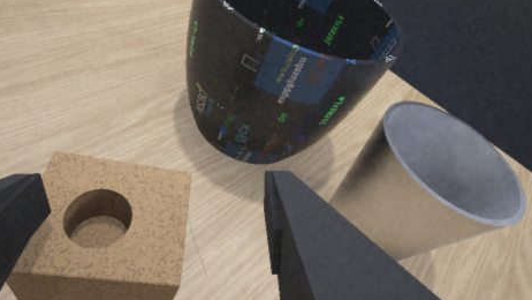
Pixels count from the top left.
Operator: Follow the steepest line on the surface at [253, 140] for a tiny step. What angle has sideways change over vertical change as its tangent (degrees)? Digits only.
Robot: 12
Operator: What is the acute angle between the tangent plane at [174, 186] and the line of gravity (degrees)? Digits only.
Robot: 90
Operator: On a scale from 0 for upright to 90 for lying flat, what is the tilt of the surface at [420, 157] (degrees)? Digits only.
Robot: 8
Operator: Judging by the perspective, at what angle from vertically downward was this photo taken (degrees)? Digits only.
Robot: 44
